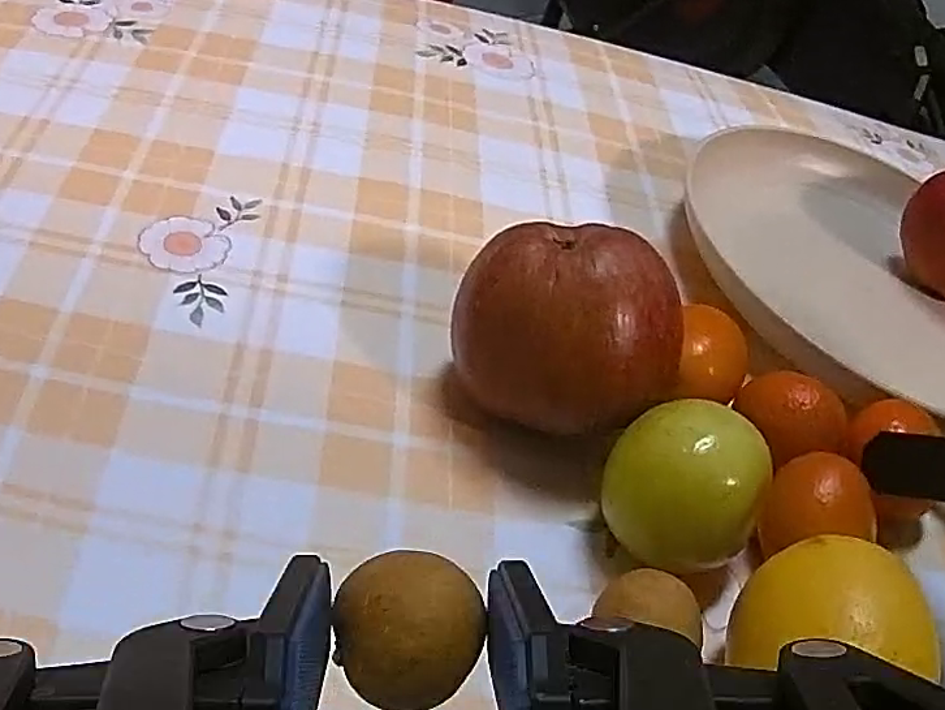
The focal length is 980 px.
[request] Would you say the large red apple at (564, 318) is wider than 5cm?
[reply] yes
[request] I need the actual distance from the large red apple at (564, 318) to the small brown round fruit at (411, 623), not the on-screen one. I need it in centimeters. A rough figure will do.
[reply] 13cm
